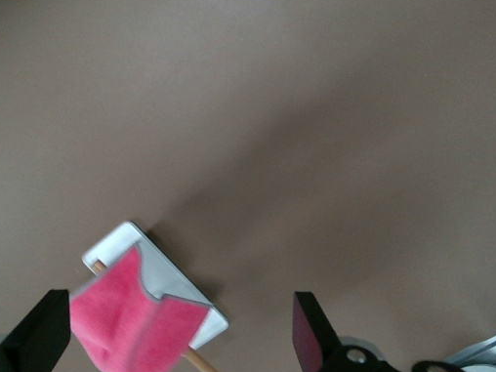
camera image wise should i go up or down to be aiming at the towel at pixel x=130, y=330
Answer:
Down, toward the towel at pixel x=130, y=330.
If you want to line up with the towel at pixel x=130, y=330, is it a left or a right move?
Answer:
It's left for the towel at pixel x=130, y=330.
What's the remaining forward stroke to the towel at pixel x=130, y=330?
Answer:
Approximately 28.1cm.
